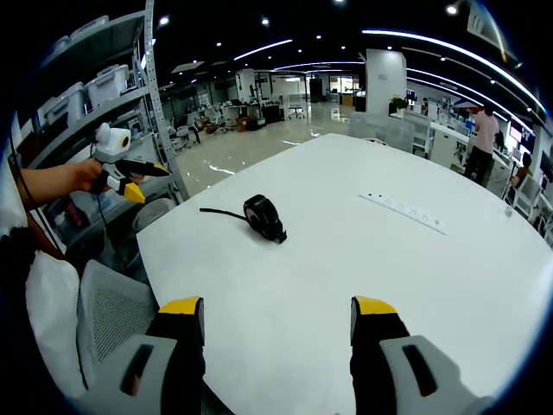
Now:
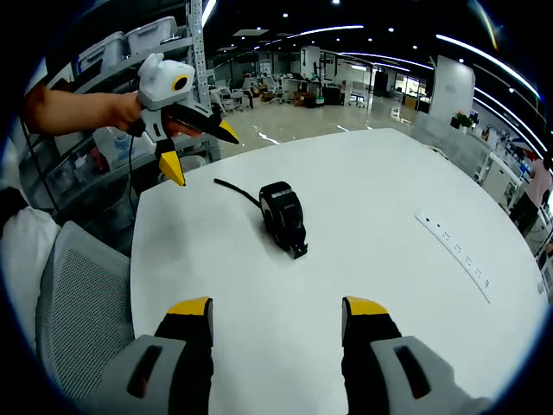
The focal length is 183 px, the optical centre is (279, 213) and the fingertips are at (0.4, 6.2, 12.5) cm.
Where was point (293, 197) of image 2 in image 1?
[268, 202]
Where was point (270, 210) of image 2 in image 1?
[256, 214]
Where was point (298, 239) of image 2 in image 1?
[278, 229]
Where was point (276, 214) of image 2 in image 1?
[261, 216]
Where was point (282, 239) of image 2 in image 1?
[269, 232]
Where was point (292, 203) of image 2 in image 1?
[269, 205]
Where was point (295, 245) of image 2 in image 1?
[277, 235]
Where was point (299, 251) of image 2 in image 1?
[282, 237]
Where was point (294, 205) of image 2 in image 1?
[270, 206]
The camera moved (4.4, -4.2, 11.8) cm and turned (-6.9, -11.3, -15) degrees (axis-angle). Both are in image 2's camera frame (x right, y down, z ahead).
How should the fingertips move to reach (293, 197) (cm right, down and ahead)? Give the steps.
In image 1: (268, 202)
Lens distortion: small
Without the rotation = (268, 202) rotated by (6.9, 11.3, 15) degrees = (310, 182)
Shift in x = 310 - 293 = 17 px
Pixels from centre = 310 - 279 = 31 px
Depth = (focal length · move right - pixels from centre · move ahead) / shift = (183 · 4.4 - 31 · 11.8) / 17 = (805.2 - 365.8) / 17 = 439.4 / 17 = 25.8 cm
Right of the camera = (x - centre x) · depth / focal length = (293 - 279) · 25.8 / 183 = 2.0 cm
Down from the camera = (y - centre y) · depth / focal length = (197 - 213) · 25.8 / 183 = -2.3 cm
From the fingertips = (right, down, depth) - fingertips = (2.0, -2.3, 25.8) - (0.4, 6.2, 12.5) = (1.6, -8.5, 13.3) cm
Between the fingers? no
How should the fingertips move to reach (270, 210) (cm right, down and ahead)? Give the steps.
In image 1: (256, 214)
Lens distortion: small
Without the rotation = (256, 214) rotated by (6.9, 11.3, 15) degrees = (295, 191)
Shift in x = 295 - 270 = 25 px
Pixels from centre = 295 - 279 = 16 px
Depth = (focal length · move right - pixels from centre · move ahead) / shift = (183 · 4.4 - 16 · 11.8) / 25 = (805.2 - 188.8) / 25 = 616.4 / 25 = 24.7 cm
Right of the camera = (x - centre x) · depth / focal length = (270 - 279) · 24.7 / 183 = -1.2 cm
Down from the camera = (y - centre y) · depth / focal length = (210 - 213) · 24.7 / 183 = -0.4 cm
From the fingertips = (right, down, depth) - fingertips = (-1.2, -0.4, 24.7) - (0.4, 6.2, 12.5) = (-1.6, -6.6, 12.2) cm
Between the fingers? no
